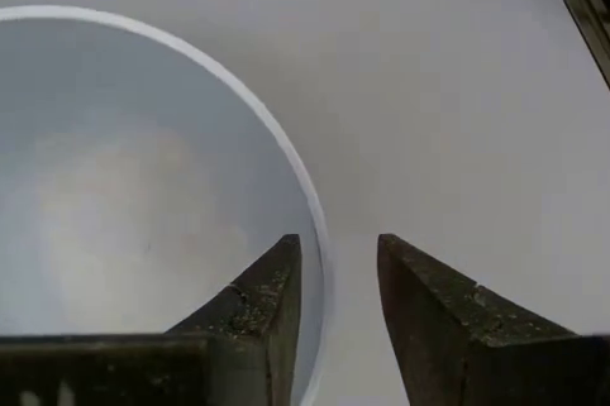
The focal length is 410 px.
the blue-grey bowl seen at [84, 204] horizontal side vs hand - Left
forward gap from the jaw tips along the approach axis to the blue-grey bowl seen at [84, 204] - 2.5 in
